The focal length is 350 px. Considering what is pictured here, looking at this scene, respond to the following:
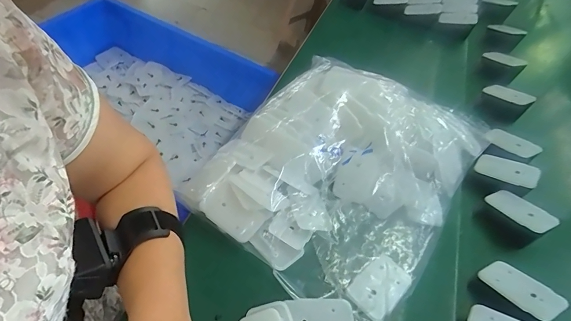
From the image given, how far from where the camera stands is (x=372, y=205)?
17.37 inches

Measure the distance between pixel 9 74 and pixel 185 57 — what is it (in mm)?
706

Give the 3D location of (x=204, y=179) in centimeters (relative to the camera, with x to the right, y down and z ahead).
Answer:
(-9.3, 2.2, 39.4)

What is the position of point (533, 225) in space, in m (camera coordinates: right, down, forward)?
(0.278, 0.073, 0.432)

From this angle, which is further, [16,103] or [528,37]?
[528,37]

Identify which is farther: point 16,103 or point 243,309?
point 243,309

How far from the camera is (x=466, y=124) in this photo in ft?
1.652

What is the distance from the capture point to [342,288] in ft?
1.208

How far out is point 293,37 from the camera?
1.744 m

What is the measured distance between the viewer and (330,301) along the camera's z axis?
349 mm

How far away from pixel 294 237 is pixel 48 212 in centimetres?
25.5

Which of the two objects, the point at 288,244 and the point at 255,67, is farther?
the point at 255,67

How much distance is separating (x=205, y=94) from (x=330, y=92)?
1.493ft

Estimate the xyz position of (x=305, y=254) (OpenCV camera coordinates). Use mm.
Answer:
(20, 102, 384)

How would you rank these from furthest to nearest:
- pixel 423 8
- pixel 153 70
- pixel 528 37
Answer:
pixel 528 37, pixel 153 70, pixel 423 8

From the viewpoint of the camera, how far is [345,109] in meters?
0.466

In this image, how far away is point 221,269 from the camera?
35.3 cm

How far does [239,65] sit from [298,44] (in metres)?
0.983

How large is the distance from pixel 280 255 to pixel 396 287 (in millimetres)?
121

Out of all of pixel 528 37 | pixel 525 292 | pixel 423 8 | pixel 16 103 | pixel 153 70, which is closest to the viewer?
pixel 16 103

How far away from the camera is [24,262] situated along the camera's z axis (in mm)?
184

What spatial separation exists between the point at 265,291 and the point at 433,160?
256mm

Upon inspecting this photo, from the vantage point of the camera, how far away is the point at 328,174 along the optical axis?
406 mm
